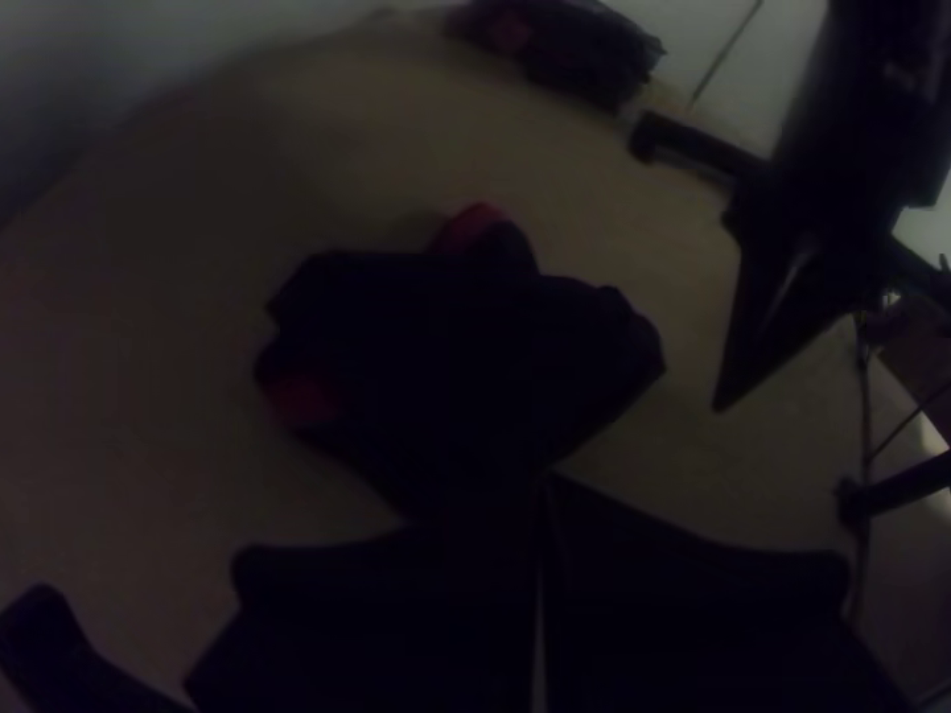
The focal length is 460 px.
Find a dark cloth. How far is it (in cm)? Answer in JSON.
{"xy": [453, 365], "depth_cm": 23.3}
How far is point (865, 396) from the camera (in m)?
0.415
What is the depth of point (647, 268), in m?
0.366
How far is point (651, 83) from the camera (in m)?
0.642
